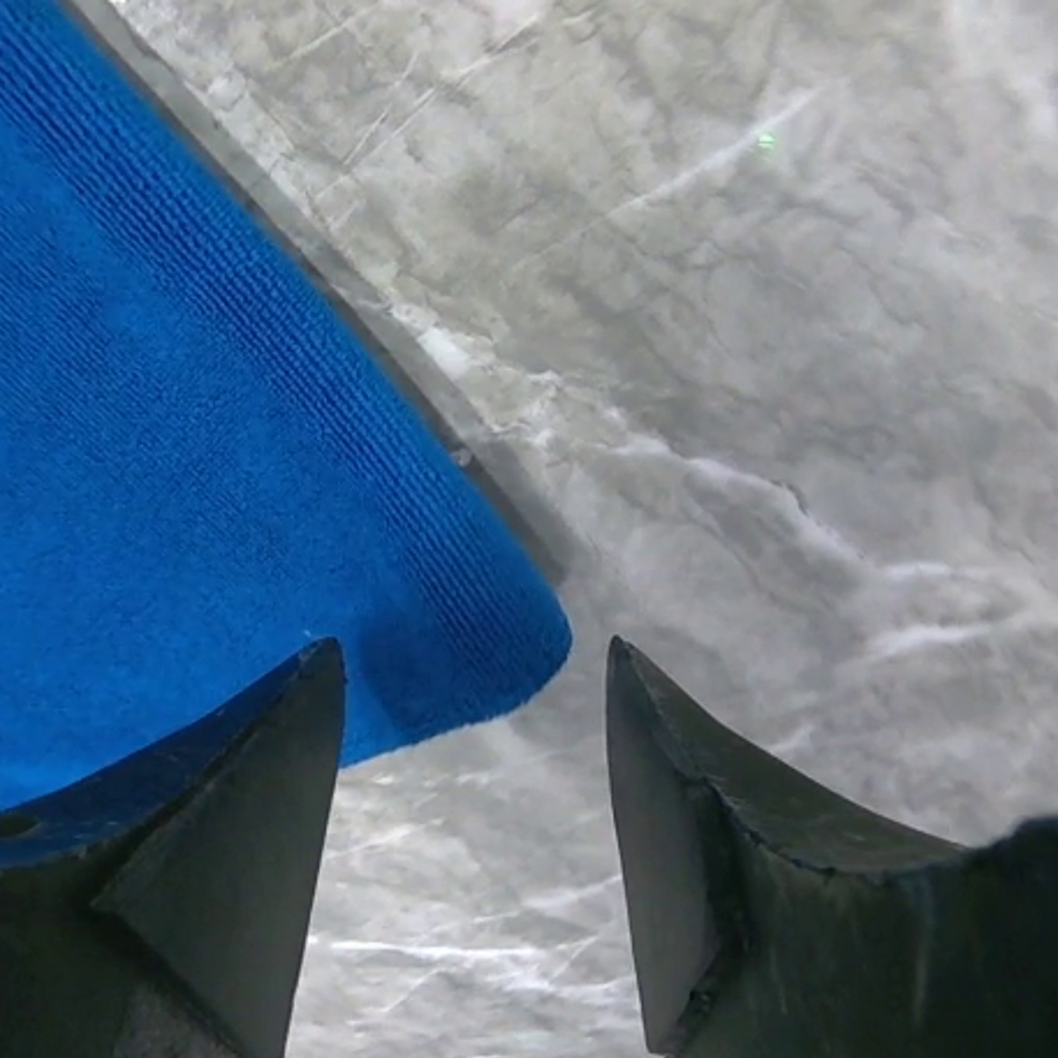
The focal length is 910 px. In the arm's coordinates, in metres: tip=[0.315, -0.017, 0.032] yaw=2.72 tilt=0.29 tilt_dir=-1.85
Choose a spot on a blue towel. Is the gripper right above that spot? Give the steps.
Blue towel: pixel (79, 464)
Going straight down, the gripper lands at: (476, 612)
Gap right in the picture ≈ -0.065 m
Gap up in the picture ≈ 0.029 m
Picture right, in the arm's axes = (cos(yaw), sin(yaw)) = (cos(2.72), sin(2.72)) = (-0.912, 0.409)
Picture up, in the arm's axes = (-sin(yaw), cos(yaw)) = (-0.409, -0.912)
Move = gap right × picture right + gap up × picture up = -0.065 × (-0.912, 0.409) + 0.029 × (-0.409, -0.912) = (0.047, -0.053) m
Goal = tip + move = (0.315, -0.017) + (0.047, -0.053) = (0.362, -0.070) m
Length of the move = √(0.047² + (-0.053)²) = 0.071 m
Lined up (within 0.02 m)? 0.071 ≥ 0.02, so no
